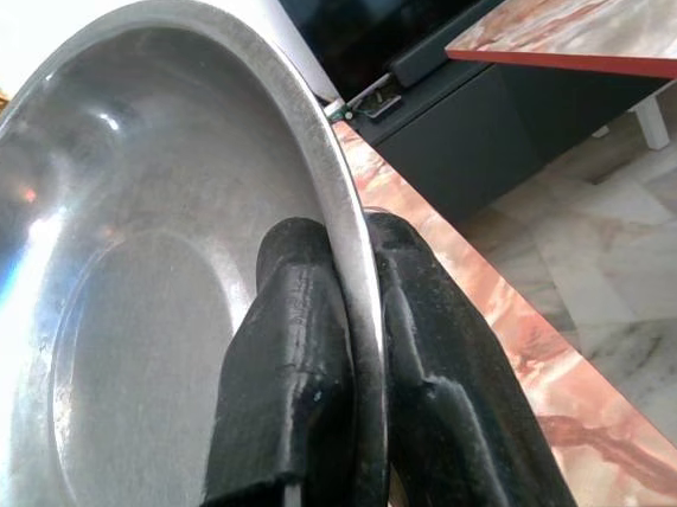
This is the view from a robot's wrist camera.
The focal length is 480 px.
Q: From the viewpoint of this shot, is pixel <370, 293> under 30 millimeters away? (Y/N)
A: N
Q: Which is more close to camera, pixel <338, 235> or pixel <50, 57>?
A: Pixel <338, 235>
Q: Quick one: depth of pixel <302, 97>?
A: Around 80 millimeters
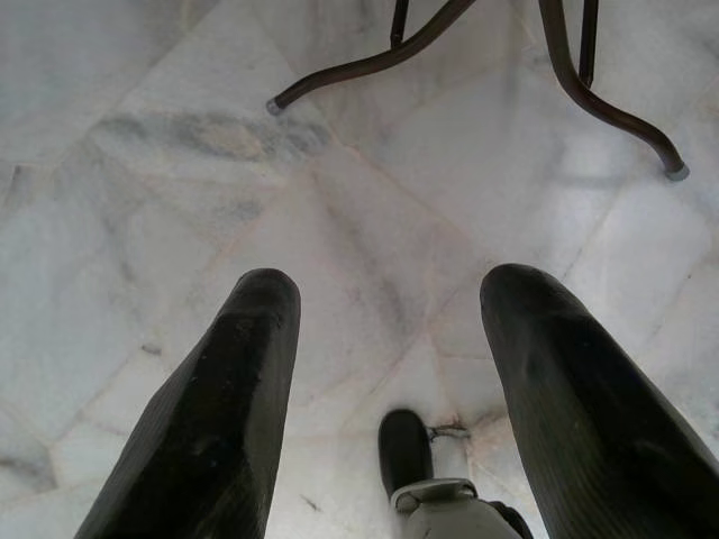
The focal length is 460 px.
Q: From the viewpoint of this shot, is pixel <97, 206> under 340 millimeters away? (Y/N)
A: N
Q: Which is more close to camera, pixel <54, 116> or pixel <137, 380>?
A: Pixel <137, 380>
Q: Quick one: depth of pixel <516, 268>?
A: Around 107 millimeters
